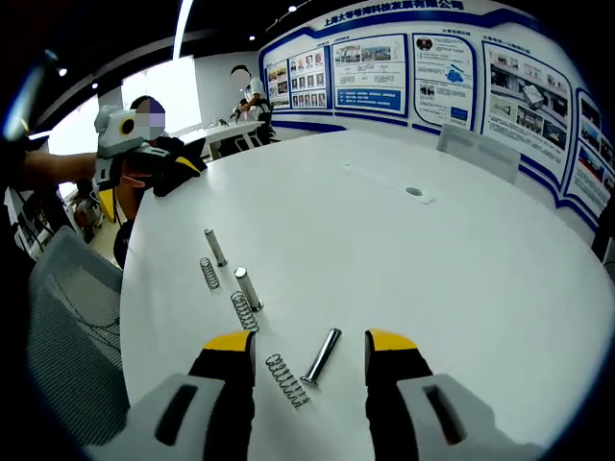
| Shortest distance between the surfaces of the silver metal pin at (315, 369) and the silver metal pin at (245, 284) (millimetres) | 76 |
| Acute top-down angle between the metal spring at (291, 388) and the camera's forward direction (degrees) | 32 |
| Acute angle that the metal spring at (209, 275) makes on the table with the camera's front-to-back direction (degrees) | 36 |
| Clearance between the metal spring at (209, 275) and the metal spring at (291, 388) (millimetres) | 115 |
